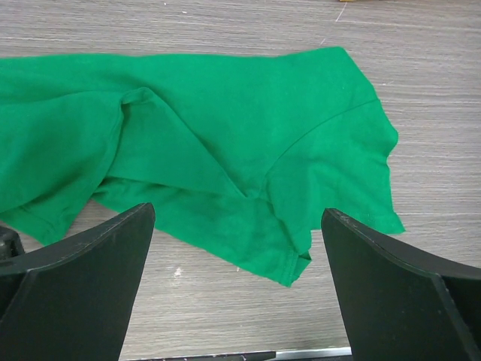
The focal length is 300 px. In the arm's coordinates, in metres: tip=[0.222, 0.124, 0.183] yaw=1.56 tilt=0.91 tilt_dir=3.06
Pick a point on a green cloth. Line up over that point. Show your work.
Green cloth: pixel (239, 146)
Spot straight below the gripper: (224, 202)
Gap right in the picture ≈ 0.013 m
Gap up in the picture ≈ 0.058 m
Picture right, in the arm's axes = (cos(yaw), sin(yaw)) = (cos(1.56), sin(1.56)) = (0.011, 1.000)
Picture up, in the arm's axes = (-sin(yaw), cos(yaw)) = (-1.000, 0.011)
Move = gap right × picture right + gap up × picture up = 0.013 × (0.011, 1.000) + 0.058 × (-1.000, 0.011) = (-0.058, 0.014) m
Target = tip + move = (0.222, 0.124) + (-0.058, 0.014) = (0.164, 0.138) m
Length of the move = √((-0.058)² + 0.014²) = 0.060 m
Lined up to begin with (within 0.02 m)? 0.060 ≥ 0.02, so no
